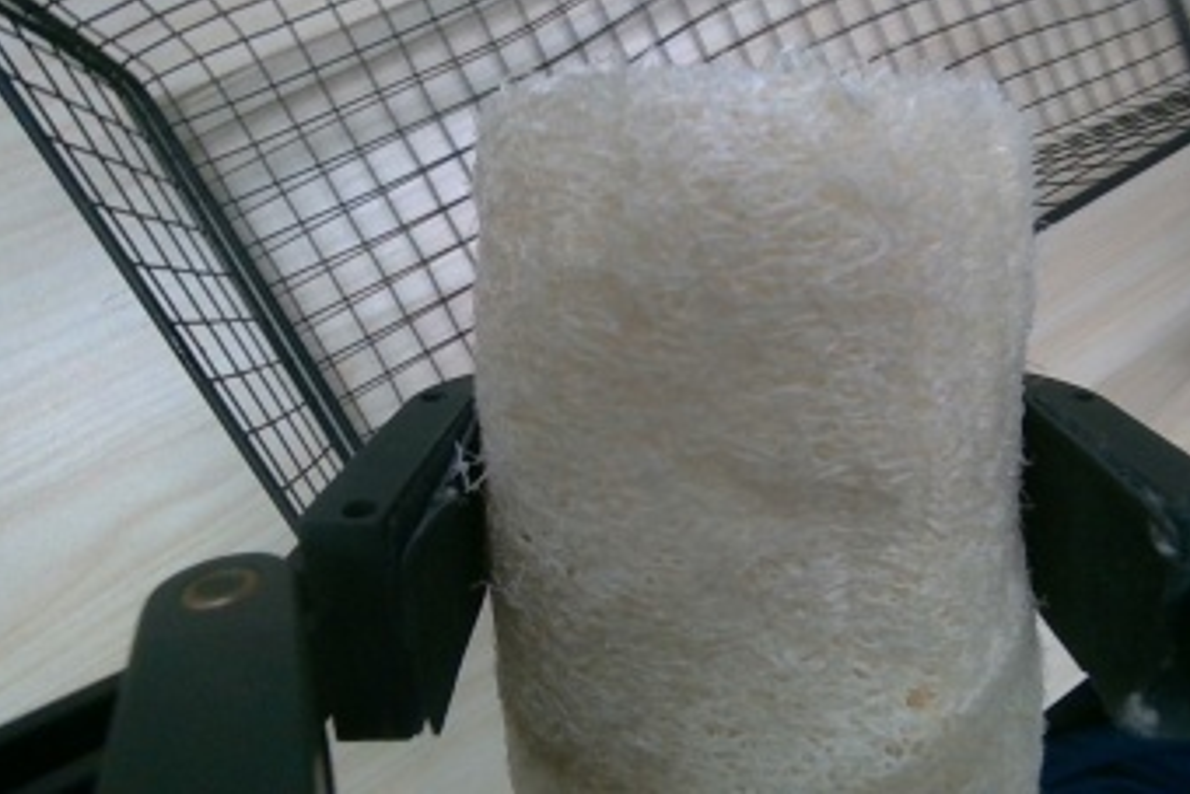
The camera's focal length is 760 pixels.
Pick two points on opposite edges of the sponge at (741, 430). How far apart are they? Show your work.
True span ≈ 5.4 cm
Opposite edges: (485, 435), (1020, 425)
Span in the image = √((1020 − 485)² + (435 − 425)²) = 535 px
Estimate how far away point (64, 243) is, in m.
0.21
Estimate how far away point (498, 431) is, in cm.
7.6
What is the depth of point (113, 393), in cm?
21.6
